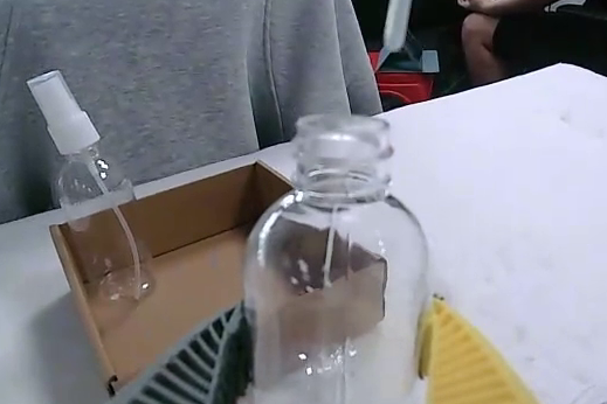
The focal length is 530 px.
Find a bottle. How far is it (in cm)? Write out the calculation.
Pixel: (90, 185)
Edges: (46, 73), (138, 301)
Apparent size = sqrt((138 - 46)^2 + (301 - 73)^2) = 246 px
Physical size: about 17.0 cm
Depth = focal length * physical size / apparent size = 530 * 17.0 / 246 = 36.6 cm
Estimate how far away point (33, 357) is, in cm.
35.5
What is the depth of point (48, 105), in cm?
31.4
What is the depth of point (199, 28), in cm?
50.6
